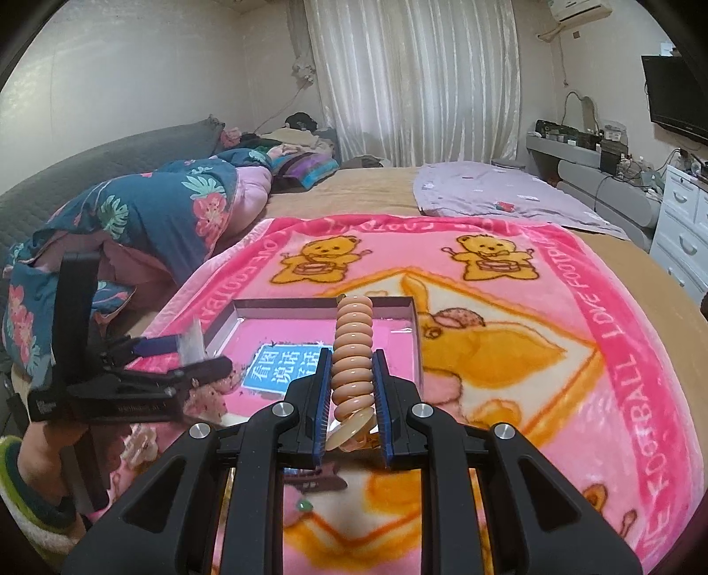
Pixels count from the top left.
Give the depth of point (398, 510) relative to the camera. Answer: About 17.8 cm
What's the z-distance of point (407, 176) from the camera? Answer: About 128.7 cm
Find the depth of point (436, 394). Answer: About 28.4 cm
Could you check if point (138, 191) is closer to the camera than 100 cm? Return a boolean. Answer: True
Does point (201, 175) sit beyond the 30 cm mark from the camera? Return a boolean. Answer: True
